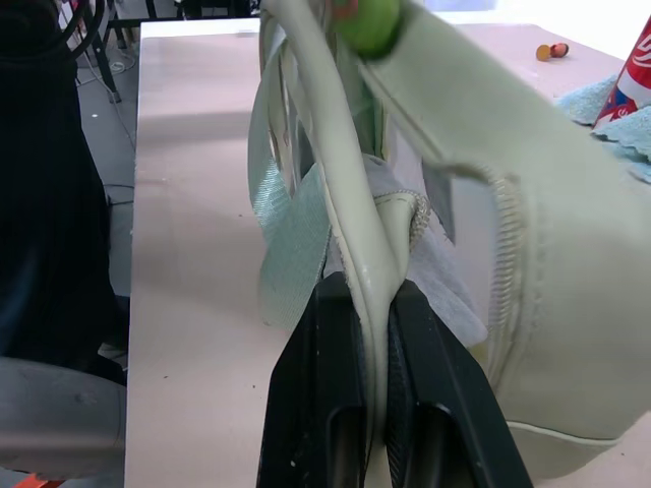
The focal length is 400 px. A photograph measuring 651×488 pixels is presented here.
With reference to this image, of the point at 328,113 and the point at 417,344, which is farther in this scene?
the point at 328,113

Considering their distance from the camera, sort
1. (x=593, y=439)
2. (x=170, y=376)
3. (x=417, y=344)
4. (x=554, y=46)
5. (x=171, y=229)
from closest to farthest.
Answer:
1. (x=417, y=344)
2. (x=593, y=439)
3. (x=170, y=376)
4. (x=171, y=229)
5. (x=554, y=46)

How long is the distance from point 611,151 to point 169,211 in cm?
41.4

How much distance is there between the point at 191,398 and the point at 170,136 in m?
0.284

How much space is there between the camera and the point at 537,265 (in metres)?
0.071

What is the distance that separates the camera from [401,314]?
0.221 feet

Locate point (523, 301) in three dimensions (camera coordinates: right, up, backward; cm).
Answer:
(3.6, -1.0, -7.2)

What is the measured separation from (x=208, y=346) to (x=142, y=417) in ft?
0.154

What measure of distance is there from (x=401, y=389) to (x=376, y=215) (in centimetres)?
3.4

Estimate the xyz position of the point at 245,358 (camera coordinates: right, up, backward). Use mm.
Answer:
(-42, -62, -218)

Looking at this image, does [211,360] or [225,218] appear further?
[225,218]

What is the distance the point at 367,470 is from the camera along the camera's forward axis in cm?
6.7

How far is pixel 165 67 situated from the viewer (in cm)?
54.3

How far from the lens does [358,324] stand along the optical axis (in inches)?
2.66

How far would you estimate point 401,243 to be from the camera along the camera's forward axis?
80mm

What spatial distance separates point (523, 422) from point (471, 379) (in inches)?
1.35

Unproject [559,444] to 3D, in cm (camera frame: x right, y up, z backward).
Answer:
(5.3, -4.5, -8.9)

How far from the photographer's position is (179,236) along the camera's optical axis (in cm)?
28.7

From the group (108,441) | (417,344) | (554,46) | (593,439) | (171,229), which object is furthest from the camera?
(554,46)

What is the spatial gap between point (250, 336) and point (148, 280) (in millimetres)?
80

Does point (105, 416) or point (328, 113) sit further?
point (105, 416)

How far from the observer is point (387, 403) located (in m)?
0.066

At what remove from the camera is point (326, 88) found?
9.5cm
